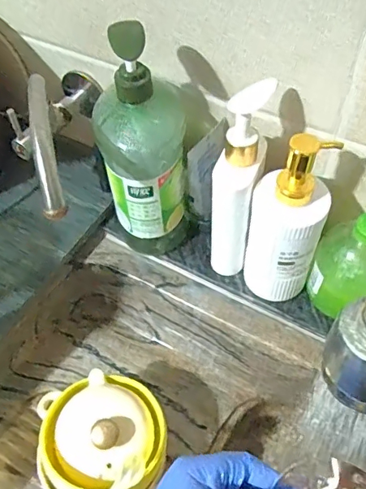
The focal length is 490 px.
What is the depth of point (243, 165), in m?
0.493
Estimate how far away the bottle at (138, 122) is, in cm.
52.5
